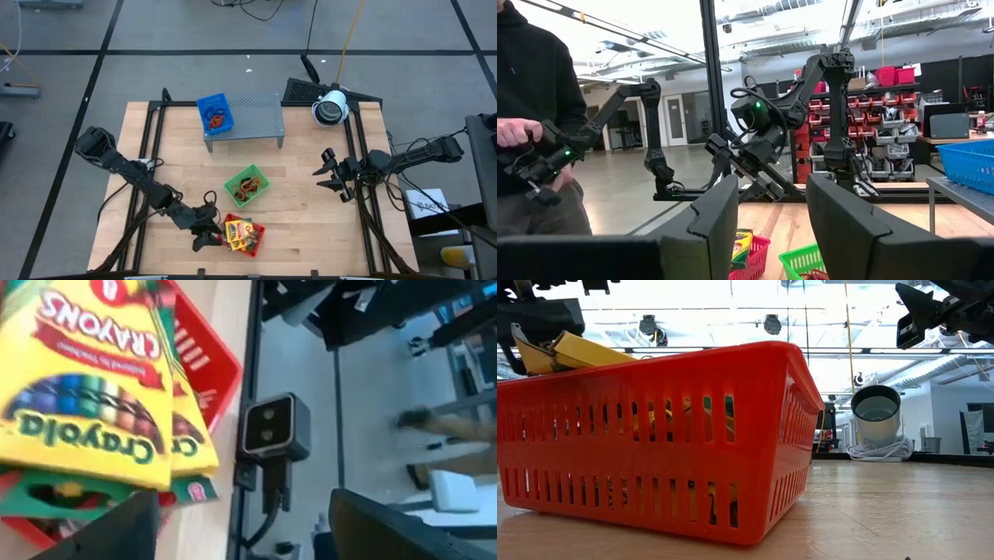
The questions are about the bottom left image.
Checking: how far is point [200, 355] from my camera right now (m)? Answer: 0.236 m or so.
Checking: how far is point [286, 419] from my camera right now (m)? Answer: 0.285 m or so.
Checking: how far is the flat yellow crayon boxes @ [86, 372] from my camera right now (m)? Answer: 0.138 m or so.
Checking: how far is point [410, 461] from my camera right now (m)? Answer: 3.224 m or so.
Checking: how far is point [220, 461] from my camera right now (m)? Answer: 0.286 m or so.
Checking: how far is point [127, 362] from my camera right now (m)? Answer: 0.152 m or so.
